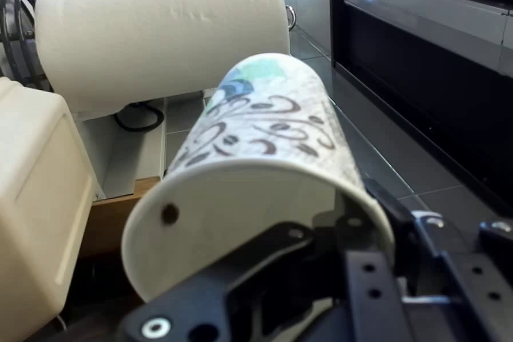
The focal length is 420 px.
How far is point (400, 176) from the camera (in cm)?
78.4
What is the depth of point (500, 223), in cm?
12.4
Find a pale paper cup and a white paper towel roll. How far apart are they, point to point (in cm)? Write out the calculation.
Pale paper cup: at (242, 148), depth ~ 12.3 cm
White paper towel roll: at (143, 35), depth ~ 47.0 cm
Offset in the image plane ~ 19.8 cm
Depth offset = 47.0 - 12.3 = 34.7 cm
Distance = sqrt(offset in the image plane**2 + depth offset**2) = sqrt(19.8**2 + 34.7**2) = 40.0 cm
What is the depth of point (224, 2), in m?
0.479
